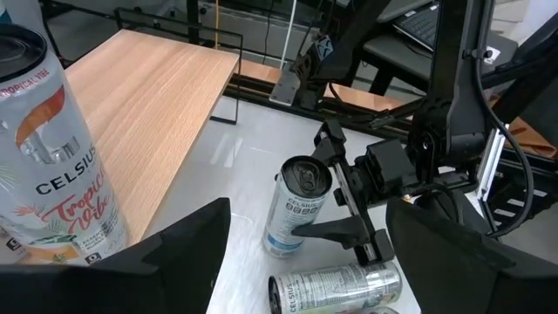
> Measured only along the gripper's pointing direction, how far away from the fingertips is the upright can at pixel column 295, row 208? Give it in centimeters. No need to be exact.
Approximately 16 centimetres.
